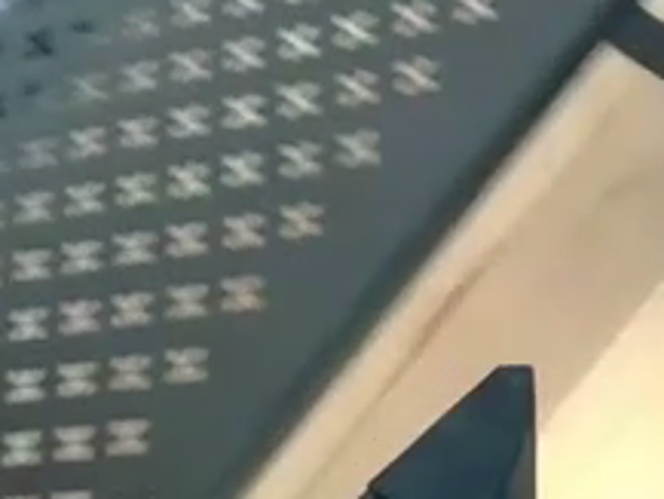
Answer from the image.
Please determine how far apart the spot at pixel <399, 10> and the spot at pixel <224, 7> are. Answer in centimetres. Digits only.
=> 3.5
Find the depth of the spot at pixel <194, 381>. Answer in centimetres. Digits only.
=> 17.7
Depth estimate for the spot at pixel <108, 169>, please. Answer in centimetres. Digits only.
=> 19.4
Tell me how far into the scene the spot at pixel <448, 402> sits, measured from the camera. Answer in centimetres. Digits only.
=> 31.7
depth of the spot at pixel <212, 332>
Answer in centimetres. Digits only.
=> 17.7
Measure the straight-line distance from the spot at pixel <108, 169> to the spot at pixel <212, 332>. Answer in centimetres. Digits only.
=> 3.9
